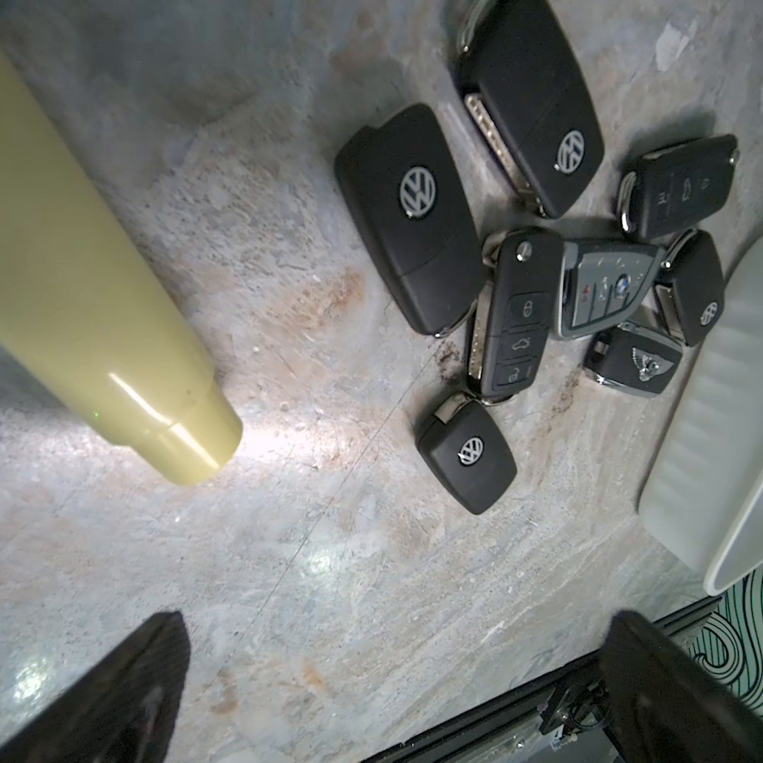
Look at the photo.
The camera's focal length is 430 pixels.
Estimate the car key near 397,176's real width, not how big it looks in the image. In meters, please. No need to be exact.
About 0.03 meters, judging by the image.

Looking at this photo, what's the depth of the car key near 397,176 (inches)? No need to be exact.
Depth: 5 inches.

